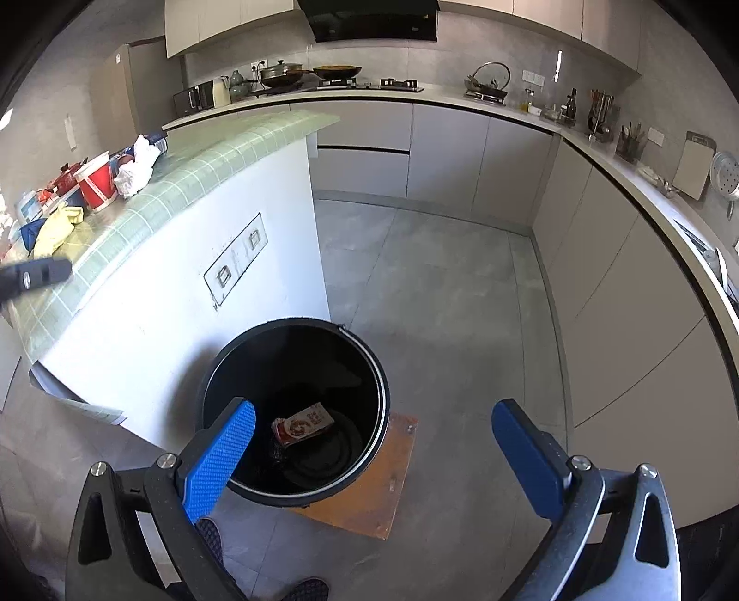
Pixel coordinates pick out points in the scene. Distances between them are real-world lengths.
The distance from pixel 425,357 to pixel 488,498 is 59.1 centimetres.
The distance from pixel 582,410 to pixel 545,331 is 48.9 centimetres.
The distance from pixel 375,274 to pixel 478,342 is 59.4 centimetres.
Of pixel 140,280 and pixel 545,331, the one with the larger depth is pixel 545,331.
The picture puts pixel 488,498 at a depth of 74.6 centimetres.
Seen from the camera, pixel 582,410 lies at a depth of 77.7 centimetres.
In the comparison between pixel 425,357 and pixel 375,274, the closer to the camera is pixel 425,357.
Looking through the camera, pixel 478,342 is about 114.5 centimetres away.
